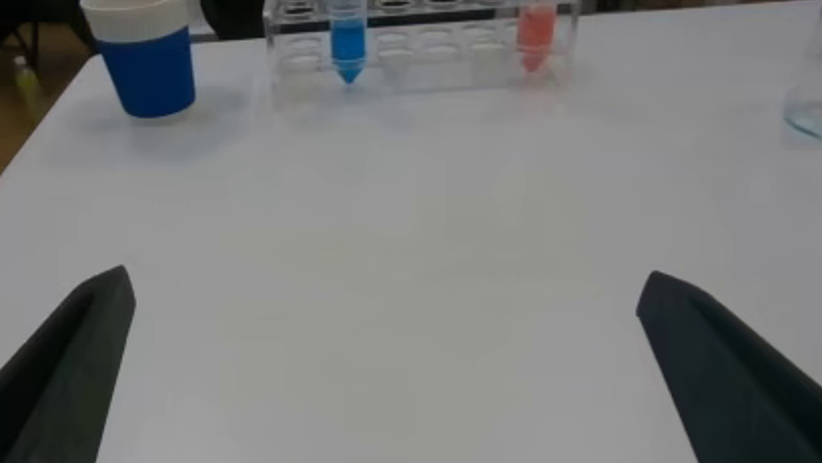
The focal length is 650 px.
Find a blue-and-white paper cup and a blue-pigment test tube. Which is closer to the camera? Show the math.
Blue-and-white paper cup: pixel (135, 9), depth ~ 44.7 cm
Blue-pigment test tube: pixel (343, 31), depth ~ 50.0 cm
Comparison: 44.7 < 50.0
Closer: blue-and-white paper cup
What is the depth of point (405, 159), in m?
0.447
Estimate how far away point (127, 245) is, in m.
0.392
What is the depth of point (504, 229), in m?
0.379
